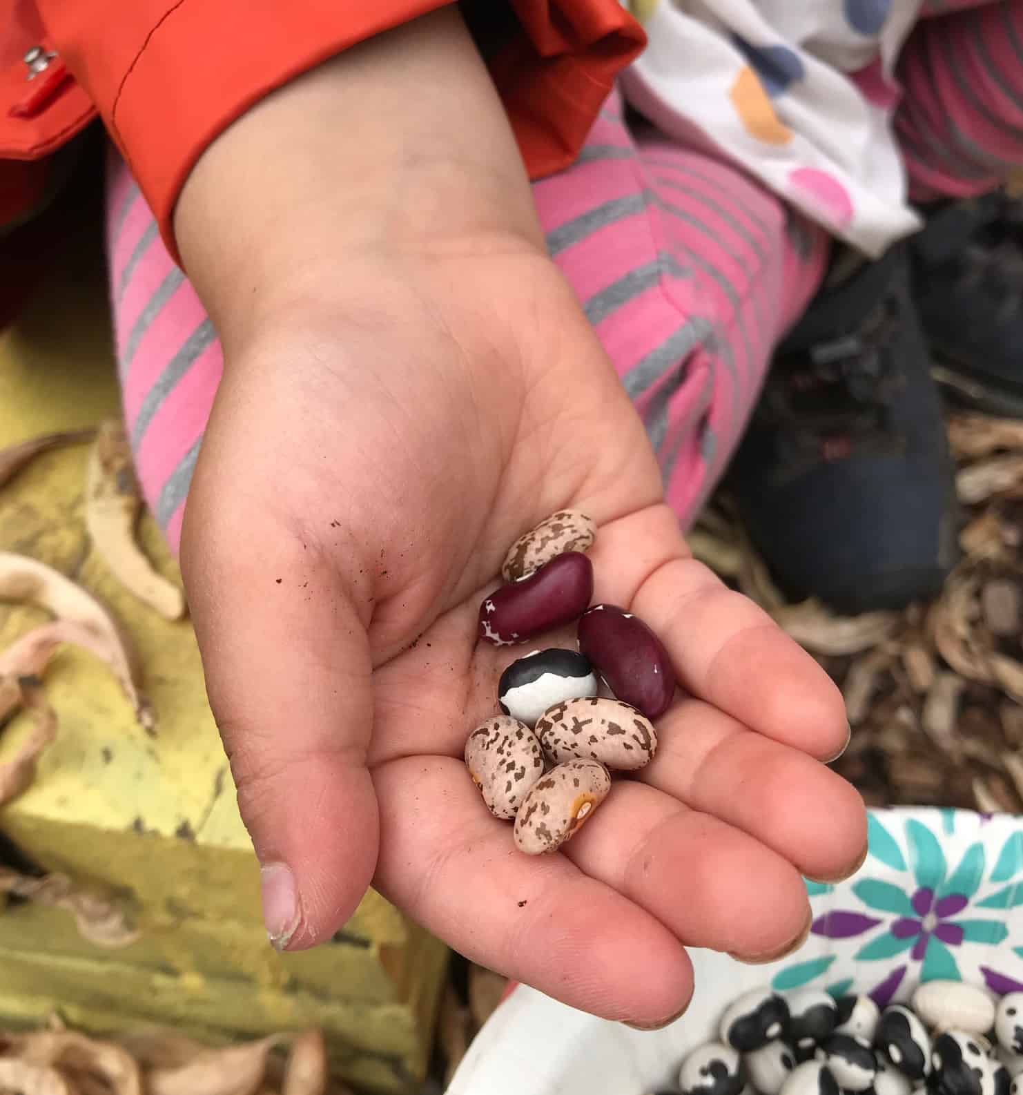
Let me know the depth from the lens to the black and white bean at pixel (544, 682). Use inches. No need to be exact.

That's 8 inches.

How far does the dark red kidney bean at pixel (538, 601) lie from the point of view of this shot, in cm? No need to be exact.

Around 20 centimetres.

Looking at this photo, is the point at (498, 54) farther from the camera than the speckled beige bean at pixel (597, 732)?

Yes

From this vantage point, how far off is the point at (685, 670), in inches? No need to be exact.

Depth: 8 inches.

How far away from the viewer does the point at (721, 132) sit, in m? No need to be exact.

It's roughly 0.28 metres from the lens.

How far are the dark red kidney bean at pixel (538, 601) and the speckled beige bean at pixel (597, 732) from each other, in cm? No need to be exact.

Looks like 2 centimetres.

